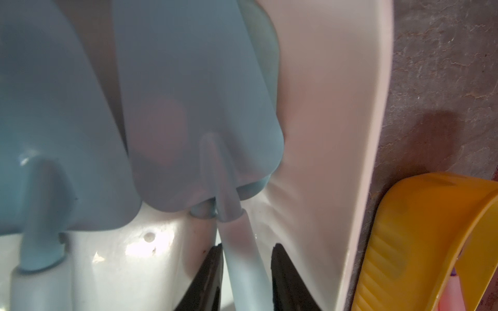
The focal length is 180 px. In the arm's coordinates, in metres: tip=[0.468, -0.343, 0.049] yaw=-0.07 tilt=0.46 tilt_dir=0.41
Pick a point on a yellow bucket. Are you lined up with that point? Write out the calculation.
Yellow bucket: at (438, 210)
Going straight down, the gripper lands at: (230, 222)
Error right in the picture: about 0.169 m
Error up in the picture: about -0.009 m (as if seen from straight overhead; perspective puts the point's pixel above the landing spot)
Picture right, in the arm's axes = (cos(yaw), sin(yaw)) = (cos(-0.07), sin(-0.07)) = (0.998, -0.070)
Picture up, in the arm's axes = (-sin(yaw), cos(yaw)) = (0.070, 0.998)
Move = error right * picture right + error up * picture up = 0.169 * (0.998, -0.070) + (-0.009) * (0.070, 0.998) = (0.168, -0.021) m
New position = tip + move = (0.468, -0.343) + (0.168, -0.021) = (0.636, -0.364) m
Distance to move = sqrt(0.168^2 + (-0.021)^2) = 0.169 m
Lined up (within 0.02 m)? 0.169 >= 0.02, so no
